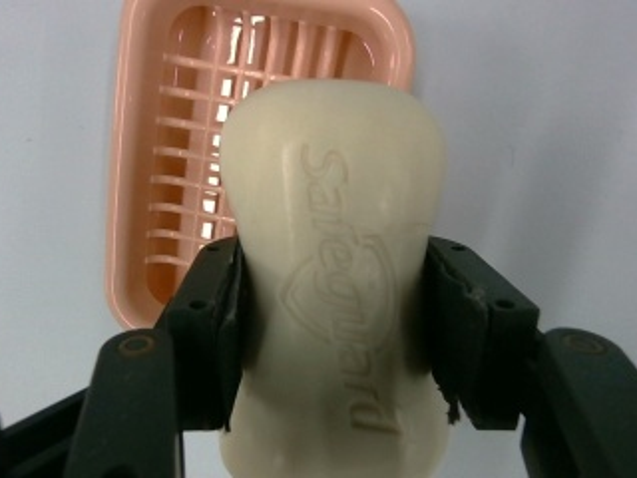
> How far does the camera sit from the spot at pixel [74, 337]? Round it. Spell it out.
Eighteen centimetres.
> Range to the pink soap dish located at [164, 148]? Round it. Spell it out.
Fourteen centimetres.
> Could you check which is nearer to the camera, the spot at pixel [247, 357] or the spot at pixel [4, 339]?
The spot at pixel [247, 357].
